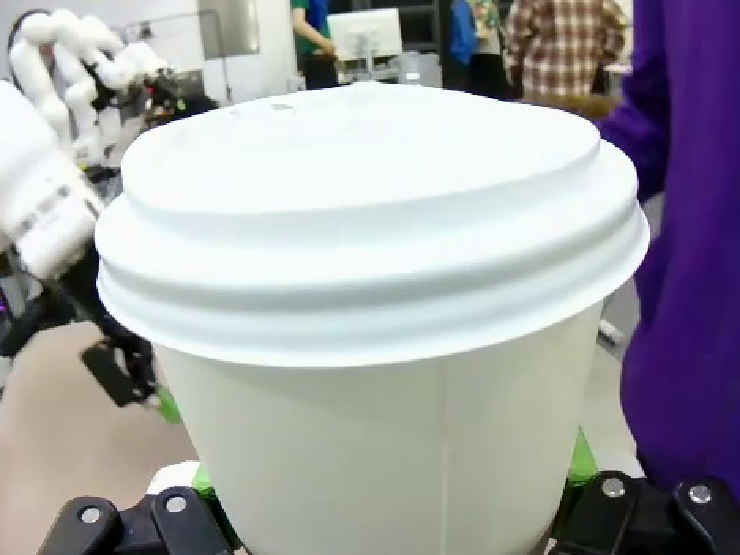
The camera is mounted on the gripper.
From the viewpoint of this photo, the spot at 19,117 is 40 cm away.
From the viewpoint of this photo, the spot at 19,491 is 51 cm away.
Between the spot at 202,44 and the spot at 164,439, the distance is 599 cm.
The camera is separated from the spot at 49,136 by 42 cm.
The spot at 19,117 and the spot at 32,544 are 40 cm apart.
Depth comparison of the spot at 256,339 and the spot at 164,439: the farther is the spot at 164,439.
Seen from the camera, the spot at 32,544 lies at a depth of 45 cm.
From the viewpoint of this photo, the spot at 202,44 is 570 cm away.
